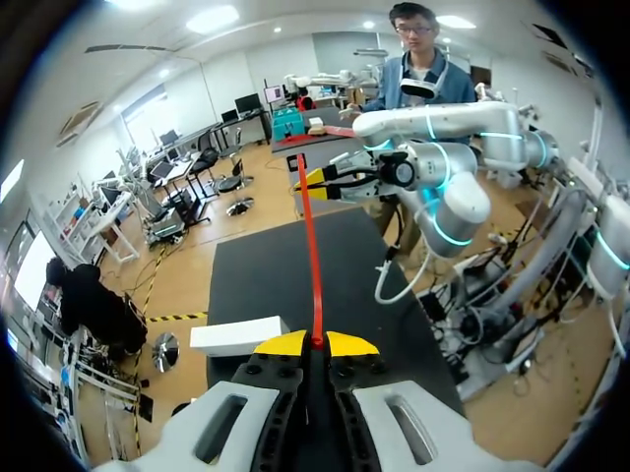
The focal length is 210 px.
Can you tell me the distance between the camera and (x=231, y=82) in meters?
3.424

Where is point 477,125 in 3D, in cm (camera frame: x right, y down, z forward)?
(38.7, -29.0, 33.8)

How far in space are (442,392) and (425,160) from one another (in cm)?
56.3

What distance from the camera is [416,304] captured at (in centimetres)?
57.1

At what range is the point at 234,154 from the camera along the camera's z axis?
8.073 feet

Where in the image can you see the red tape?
(312,247)

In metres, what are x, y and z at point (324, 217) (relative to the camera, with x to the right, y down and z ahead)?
(0.019, -0.111, 0.902)

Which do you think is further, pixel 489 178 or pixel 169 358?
pixel 489 178

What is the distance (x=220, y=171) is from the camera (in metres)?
3.494

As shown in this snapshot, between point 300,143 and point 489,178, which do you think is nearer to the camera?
point 300,143

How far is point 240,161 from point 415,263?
2.072 m

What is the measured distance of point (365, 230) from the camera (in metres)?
0.814

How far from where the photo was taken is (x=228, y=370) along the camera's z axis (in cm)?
49.6

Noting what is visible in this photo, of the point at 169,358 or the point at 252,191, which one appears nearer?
the point at 169,358

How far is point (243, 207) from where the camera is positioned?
2.447 meters

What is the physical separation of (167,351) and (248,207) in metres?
1.867

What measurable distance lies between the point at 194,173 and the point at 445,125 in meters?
3.105

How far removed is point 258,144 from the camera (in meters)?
4.320
